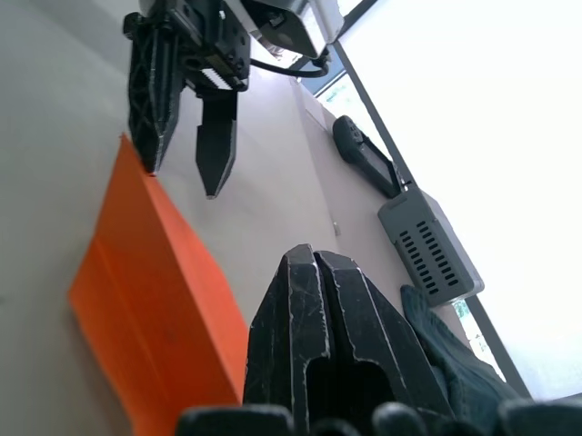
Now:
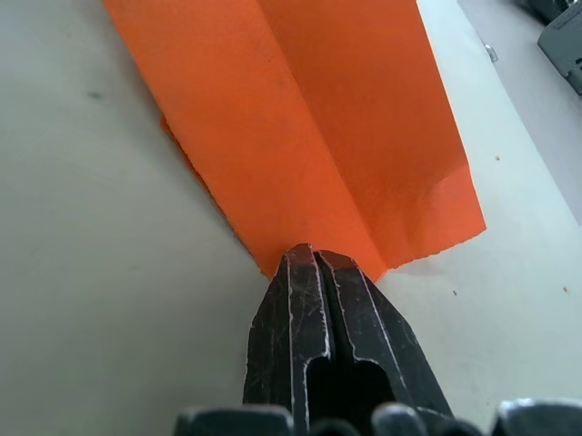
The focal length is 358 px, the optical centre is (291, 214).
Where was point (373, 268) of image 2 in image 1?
hidden
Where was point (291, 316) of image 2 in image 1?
on the gripper
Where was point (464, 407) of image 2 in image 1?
out of view
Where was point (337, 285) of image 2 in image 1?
on the gripper
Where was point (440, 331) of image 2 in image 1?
out of view
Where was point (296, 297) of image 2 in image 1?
on the gripper
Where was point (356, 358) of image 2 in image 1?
on the gripper
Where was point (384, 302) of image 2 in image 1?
on the gripper
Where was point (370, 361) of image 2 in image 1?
on the gripper
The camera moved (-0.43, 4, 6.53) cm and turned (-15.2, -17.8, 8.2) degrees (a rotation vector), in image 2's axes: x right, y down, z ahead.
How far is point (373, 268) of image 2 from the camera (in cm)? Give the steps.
In image 1: hidden, so can't triangulate
Depth ≈ 12.0 cm
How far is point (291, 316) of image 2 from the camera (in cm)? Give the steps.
In image 1: it moves with the camera, so can't triangulate
Depth ≈ 6.4 cm
